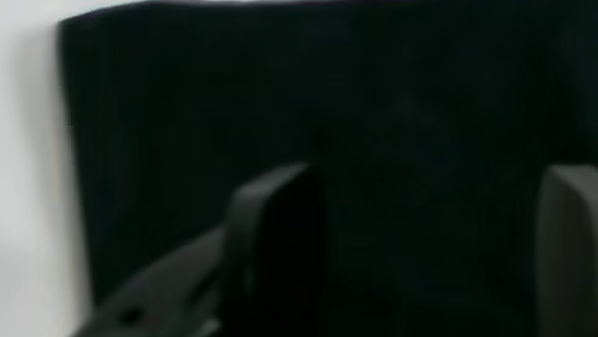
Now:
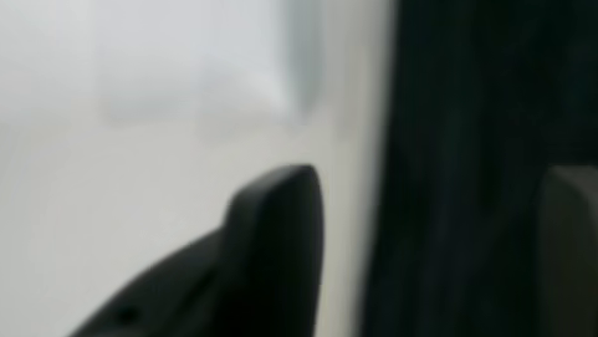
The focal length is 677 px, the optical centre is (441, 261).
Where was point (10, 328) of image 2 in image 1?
out of view
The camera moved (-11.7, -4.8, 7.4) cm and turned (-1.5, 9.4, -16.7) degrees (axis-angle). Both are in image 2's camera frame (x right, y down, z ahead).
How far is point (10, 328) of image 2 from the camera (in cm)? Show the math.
In image 1: out of view, so can't triangulate
Depth by eye ~ 12.4 cm
